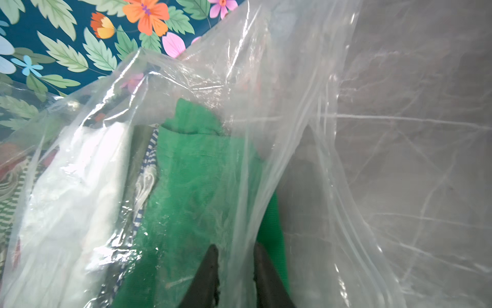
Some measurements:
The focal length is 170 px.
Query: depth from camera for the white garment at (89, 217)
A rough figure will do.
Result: Roughly 7 inches from the viewpoint.
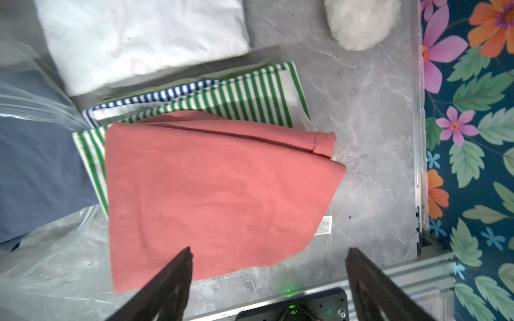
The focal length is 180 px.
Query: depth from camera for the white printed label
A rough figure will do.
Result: Roughly 12 inches from the viewpoint.
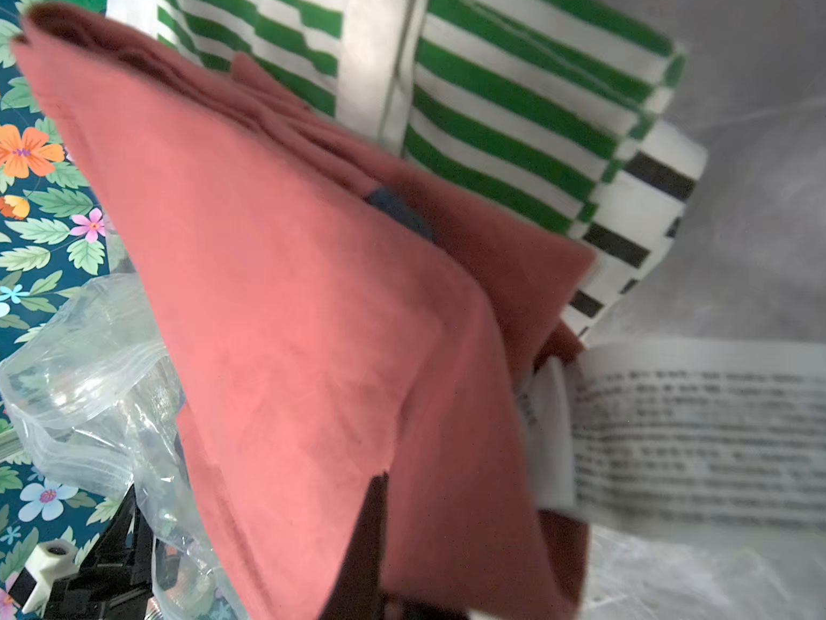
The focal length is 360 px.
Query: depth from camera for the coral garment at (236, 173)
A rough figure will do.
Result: Roughly 3 inches from the viewpoint.
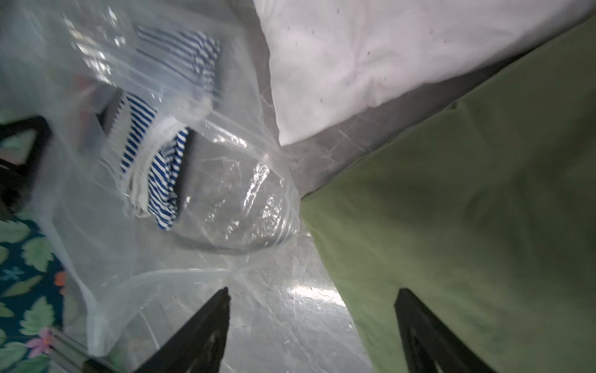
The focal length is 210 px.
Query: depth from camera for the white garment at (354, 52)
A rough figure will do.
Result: Roughly 7 inches from the viewpoint.
